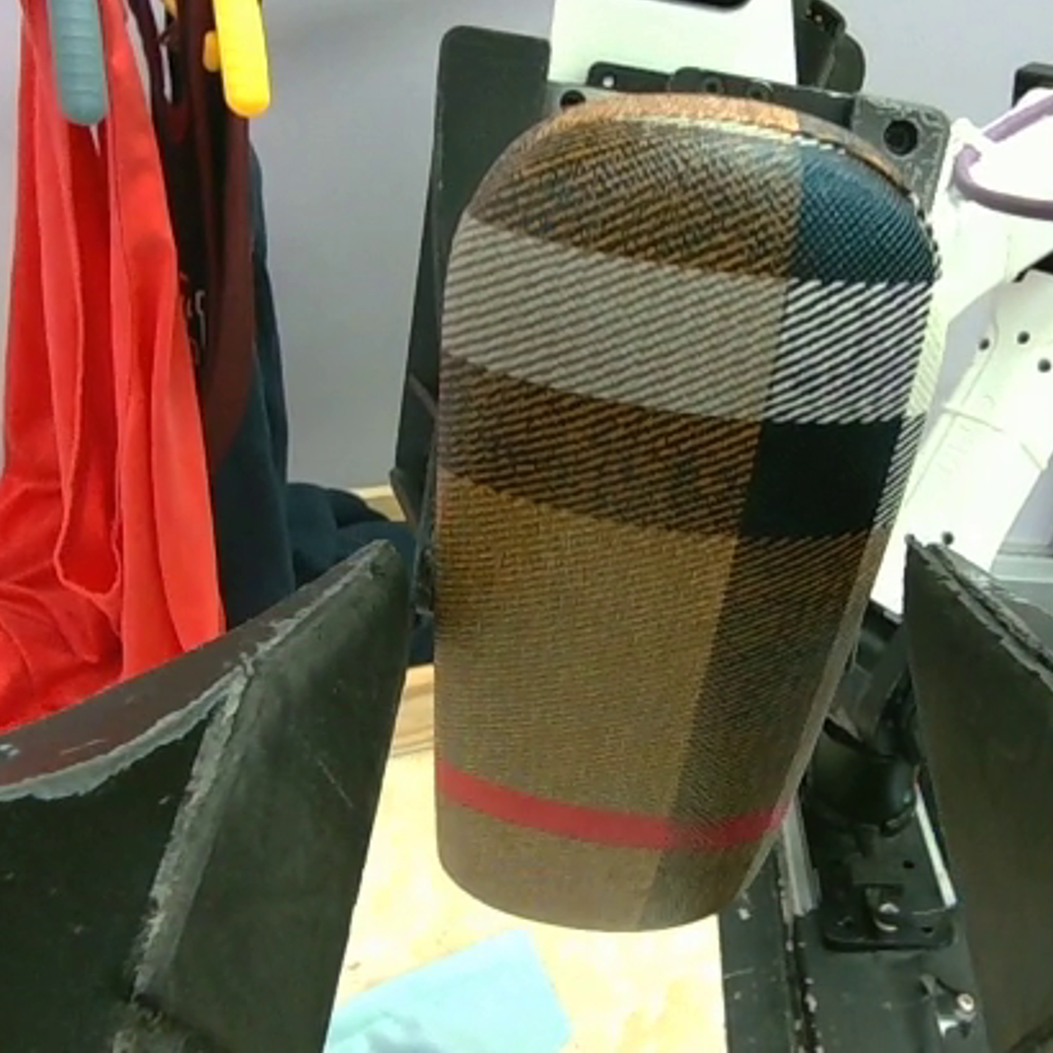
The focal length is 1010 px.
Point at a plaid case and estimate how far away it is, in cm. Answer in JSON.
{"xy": [692, 294], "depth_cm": 10.9}
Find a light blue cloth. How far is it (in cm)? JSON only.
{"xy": [486, 1000], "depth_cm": 46.8}
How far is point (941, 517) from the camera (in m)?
0.505
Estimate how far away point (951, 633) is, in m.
0.121
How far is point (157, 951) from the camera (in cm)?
7.4
